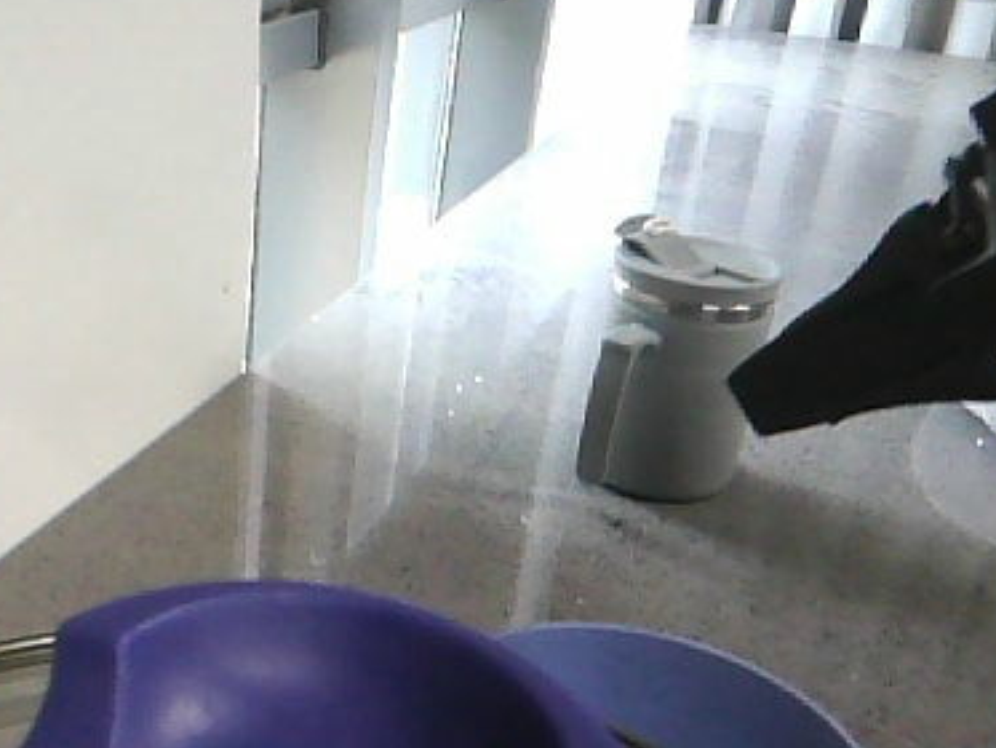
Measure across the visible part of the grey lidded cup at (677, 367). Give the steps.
Real size ≈ 14.7 cm
Edges: (655, 501), (701, 232)
Size in the image = √((701 - 655)² + (501 - 232)²) = 273 px
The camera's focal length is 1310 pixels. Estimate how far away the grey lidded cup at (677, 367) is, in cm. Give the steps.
Depth = focal length · real size / size in the image = 1310 · 14.7 / 273 = 70.5 cm
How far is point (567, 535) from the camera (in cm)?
66.7
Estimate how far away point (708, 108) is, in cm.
159.7
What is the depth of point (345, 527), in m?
0.66
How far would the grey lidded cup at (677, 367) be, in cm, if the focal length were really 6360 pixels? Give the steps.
Depth = focal length · real size / size in the image = 6360 · 14.7 / 273 = 342.5 cm
